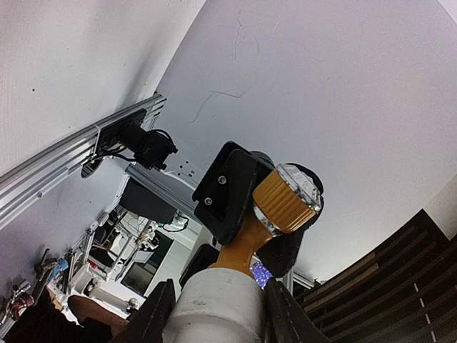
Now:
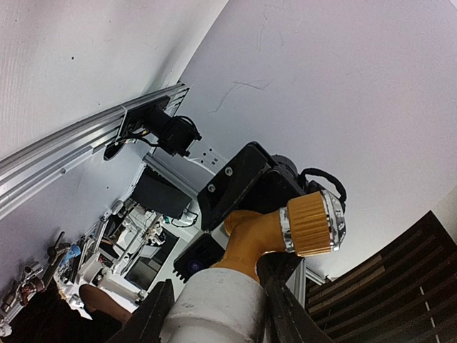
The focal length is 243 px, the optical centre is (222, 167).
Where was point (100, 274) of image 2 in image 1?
[91, 283]
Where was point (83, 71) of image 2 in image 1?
[48, 99]
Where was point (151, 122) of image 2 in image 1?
[127, 137]
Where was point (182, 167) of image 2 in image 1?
[162, 179]
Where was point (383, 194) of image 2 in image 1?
[369, 197]
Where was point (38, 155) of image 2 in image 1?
[12, 183]
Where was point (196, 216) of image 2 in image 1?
[186, 220]
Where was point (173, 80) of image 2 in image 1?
[148, 92]
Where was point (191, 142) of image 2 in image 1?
[167, 155]
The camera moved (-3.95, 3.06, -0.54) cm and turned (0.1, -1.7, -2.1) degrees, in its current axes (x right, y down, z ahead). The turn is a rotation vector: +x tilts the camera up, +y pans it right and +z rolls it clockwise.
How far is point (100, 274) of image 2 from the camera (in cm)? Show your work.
Same point in image 1: (91, 283)
Lens distortion: too large to triangulate
Estimated depth: about 92.7 cm
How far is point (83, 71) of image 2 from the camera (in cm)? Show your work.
Same point in image 1: (48, 99)
Lens distortion: too large to triangulate
Estimated depth: about 28.6 cm
